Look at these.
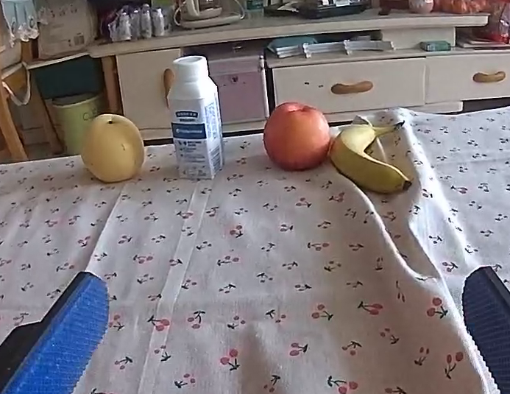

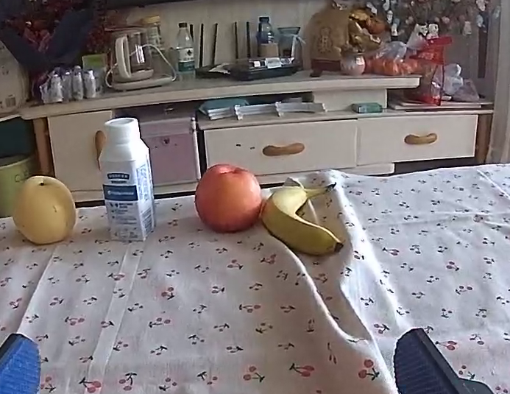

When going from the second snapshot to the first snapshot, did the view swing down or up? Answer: down
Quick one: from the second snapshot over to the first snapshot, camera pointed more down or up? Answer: down
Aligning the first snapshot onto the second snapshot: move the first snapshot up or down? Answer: down
